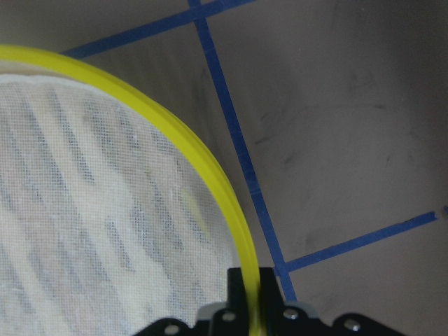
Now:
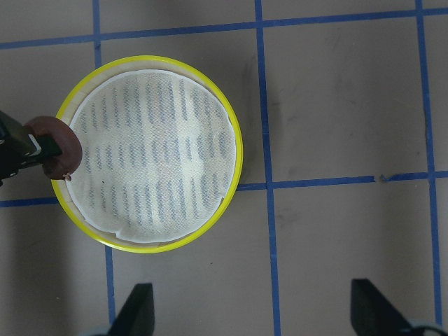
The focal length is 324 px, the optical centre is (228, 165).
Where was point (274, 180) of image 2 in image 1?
[286, 259]
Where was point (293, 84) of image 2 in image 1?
[280, 101]
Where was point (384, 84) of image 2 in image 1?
[423, 64]
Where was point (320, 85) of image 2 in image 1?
[323, 93]
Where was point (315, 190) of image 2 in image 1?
[352, 256]
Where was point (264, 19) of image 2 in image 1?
[203, 2]
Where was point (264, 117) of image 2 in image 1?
[248, 168]
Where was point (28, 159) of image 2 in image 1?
moved
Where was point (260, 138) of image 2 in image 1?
[249, 201]
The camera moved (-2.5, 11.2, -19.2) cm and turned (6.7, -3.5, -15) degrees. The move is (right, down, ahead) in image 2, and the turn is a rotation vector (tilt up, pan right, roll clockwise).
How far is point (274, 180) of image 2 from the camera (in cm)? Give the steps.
In image 1: (286, 259)
Lens distortion: small
Without the rotation = (286, 259) rotated by (-6.7, 3.5, 15) degrees = (276, 318)
Parallax in y = 318 - 180 = 138 px
Pixels from centre = 318 - 165 = 153 px
Depth = (focal length * move down - pixels from centre * move ahead) / parallax = (324 * 11.2 - 153 * (-19.2)) / 138 = (3628.8 - (-2937.6)) / 138 = 6566.4 / 138 = 47.6 cm
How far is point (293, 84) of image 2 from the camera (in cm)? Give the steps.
In image 1: (280, 101)
Lens distortion: small
Without the rotation = (280, 101) rotated by (-6.7, 3.5, 15) degrees = (309, 157)
Parallax in y = 157 - 84 = 73 px
Pixels from centre = 157 - 165 = -8 px
Depth = (focal length * move down - pixels from centre * move ahead) / parallax = (324 * 11.2 - (-8) * (-19.2)) / 73 = (3628.8 - 153.6) / 73 = 3475.2 / 73 = 47.6 cm
